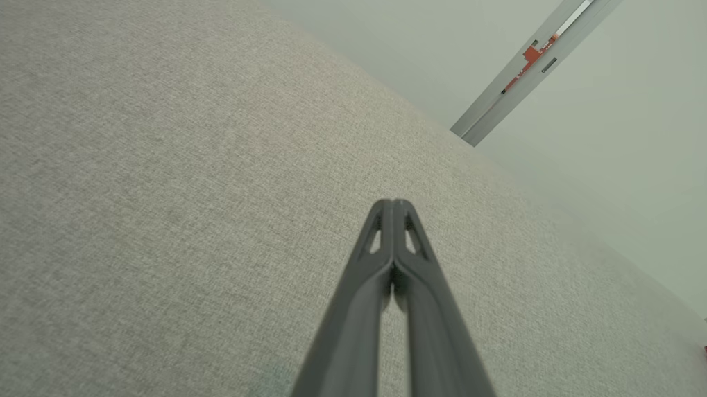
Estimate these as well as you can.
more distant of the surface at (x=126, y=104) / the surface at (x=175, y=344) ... the surface at (x=126, y=104)
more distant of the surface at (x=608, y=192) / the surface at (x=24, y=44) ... the surface at (x=608, y=192)
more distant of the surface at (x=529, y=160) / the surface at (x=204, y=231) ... the surface at (x=529, y=160)
